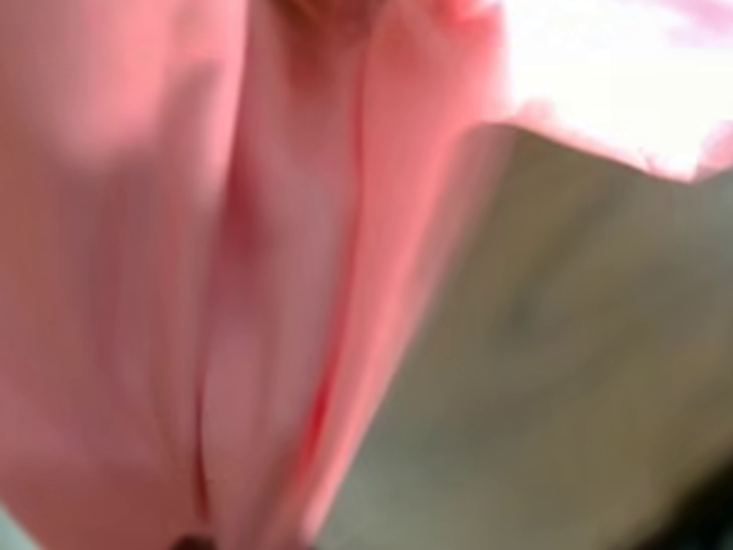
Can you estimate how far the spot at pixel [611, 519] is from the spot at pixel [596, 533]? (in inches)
0.4 inches
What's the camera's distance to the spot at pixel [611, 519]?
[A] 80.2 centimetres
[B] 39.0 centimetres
[B]
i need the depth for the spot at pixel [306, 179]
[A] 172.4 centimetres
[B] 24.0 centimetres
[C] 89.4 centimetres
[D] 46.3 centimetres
[B]
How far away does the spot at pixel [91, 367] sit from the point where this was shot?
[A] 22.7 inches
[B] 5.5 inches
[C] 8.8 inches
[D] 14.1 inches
[C]
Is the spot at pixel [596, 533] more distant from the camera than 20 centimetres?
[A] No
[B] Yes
[B]
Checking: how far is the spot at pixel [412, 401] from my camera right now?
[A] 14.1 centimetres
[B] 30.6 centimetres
[B]
